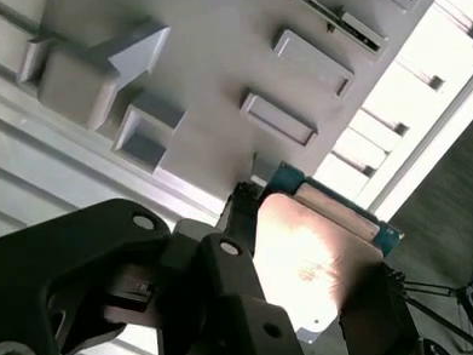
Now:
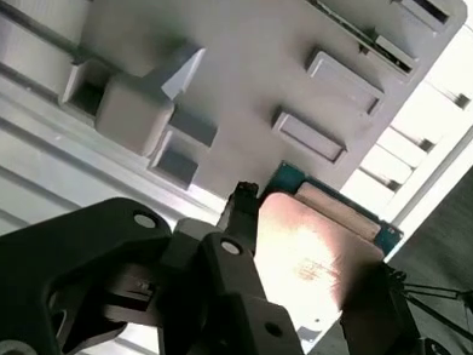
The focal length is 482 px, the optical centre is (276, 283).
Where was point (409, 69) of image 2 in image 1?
[377, 48]
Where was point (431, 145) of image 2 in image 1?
[405, 129]
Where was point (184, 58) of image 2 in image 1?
[142, 35]
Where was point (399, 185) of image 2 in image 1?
[374, 171]
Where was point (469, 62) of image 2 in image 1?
[442, 42]
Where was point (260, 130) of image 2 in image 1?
[229, 112]
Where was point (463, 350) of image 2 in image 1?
[458, 348]
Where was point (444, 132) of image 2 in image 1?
[419, 116]
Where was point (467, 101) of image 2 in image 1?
[441, 82]
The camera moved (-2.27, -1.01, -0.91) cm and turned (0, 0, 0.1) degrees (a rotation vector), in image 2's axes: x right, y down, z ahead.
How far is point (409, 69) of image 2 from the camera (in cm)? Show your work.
Same point in image 1: (377, 48)
Lens distortion: small
Corrected for the turn = (377, 48) rotated by (0, 0, -0.1) degrees = (377, 48)
Shift in x = 377 - 409 = -32 px
Pixels from centre = 377 - 276 = 101 px
Depth = (focal length * move right - pixels from centre * move ahead) / shift = (482 * (-2.27) - 101 * (-0.91)) / (-32) = (-1094.14 - (-91.91)) / (-32) = -1002.23 / (-32) = 31.3 cm
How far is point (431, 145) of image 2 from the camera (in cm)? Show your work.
Same point in image 1: (405, 129)
Lens distortion: small
Corrected for the turn = (405, 129) rotated by (0, 0, -0.1) degrees = (405, 129)
Shift in x = 405 - 431 = -26 px
Pixels from centre = 405 - 276 = 129 px
Depth = (focal length * move right - pixels from centre * move ahead) / shift = (482 * (-2.27) - 129 * (-0.91)) / (-26) = (-1094.14 - (-117.39)) / (-26) = -976.75 / (-26) = 37.6 cm
